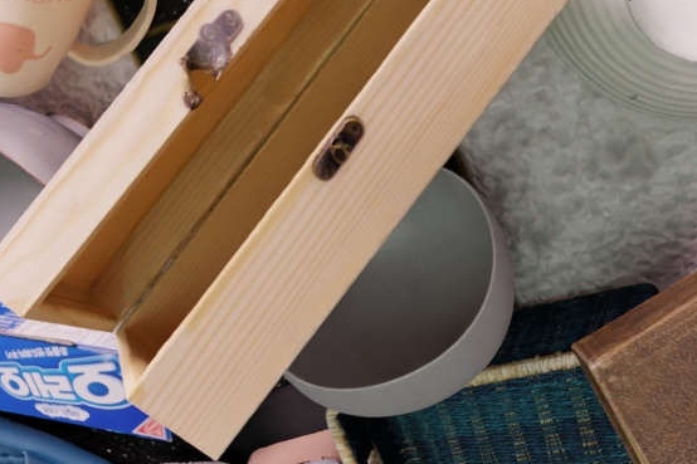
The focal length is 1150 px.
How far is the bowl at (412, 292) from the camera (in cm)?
59.7
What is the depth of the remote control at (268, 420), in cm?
71.8
